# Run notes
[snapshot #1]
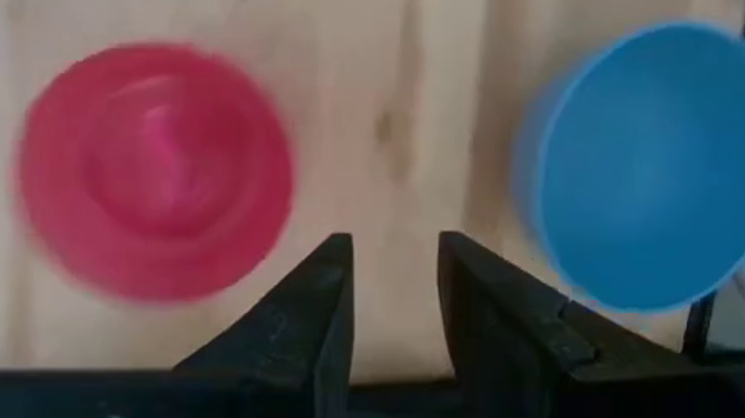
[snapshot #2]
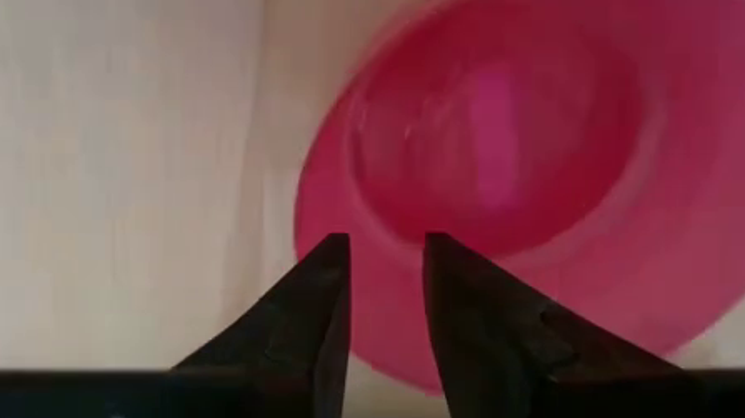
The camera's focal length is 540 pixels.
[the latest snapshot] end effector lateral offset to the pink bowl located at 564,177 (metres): 0.057 right
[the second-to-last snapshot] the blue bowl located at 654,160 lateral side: right
